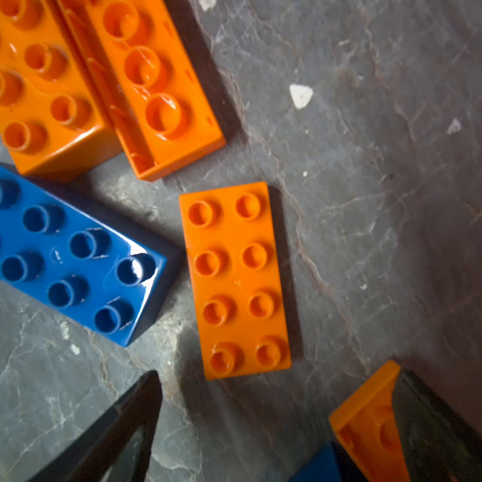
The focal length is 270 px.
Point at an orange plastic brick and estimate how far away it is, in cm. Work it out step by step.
Pixel: (227, 216)
Edge pixels: (192, 287), (279, 274)
Span in the image = sqrt((279 - 192)**2 + (287 - 274)**2) = 88 px
Real span ~ 3.1 cm
Distance from the camera = focal length * real span / span in the image = 270 * 3.1 / 88 = 9.5 cm
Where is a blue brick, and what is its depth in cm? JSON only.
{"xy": [72, 253], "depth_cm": 8.3}
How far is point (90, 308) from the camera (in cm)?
8.8
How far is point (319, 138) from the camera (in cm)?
10.4
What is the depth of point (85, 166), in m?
0.101
